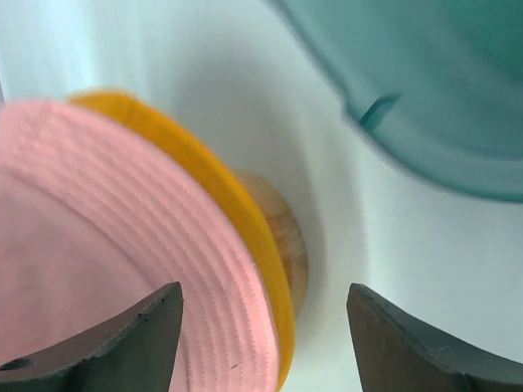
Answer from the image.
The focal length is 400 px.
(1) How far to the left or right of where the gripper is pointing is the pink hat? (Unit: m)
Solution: 0.065 metres left or so.
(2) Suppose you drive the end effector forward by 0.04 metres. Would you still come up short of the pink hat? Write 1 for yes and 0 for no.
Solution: 1
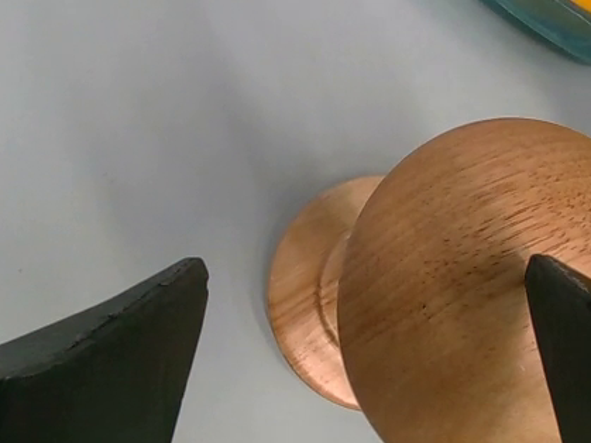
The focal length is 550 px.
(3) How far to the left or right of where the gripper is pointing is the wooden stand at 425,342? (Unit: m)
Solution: 0.017 metres right or so.
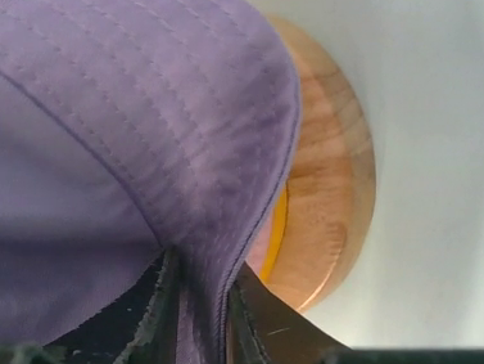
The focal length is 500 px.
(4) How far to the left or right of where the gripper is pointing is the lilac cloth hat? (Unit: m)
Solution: 0.050 metres left or so.
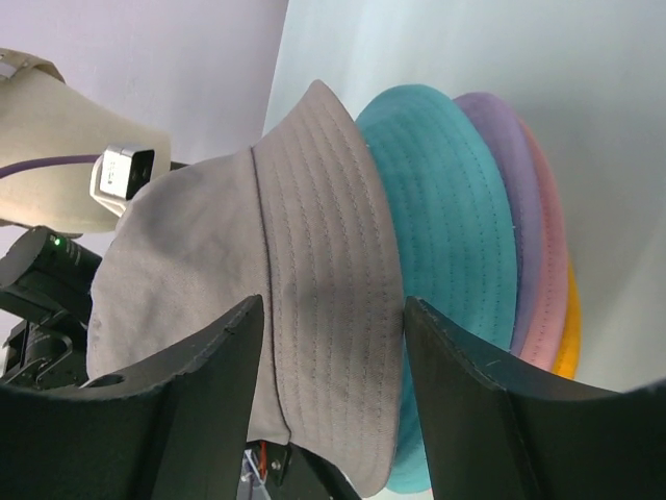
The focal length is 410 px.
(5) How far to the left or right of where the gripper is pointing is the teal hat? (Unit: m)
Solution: 0.051 metres right or so.
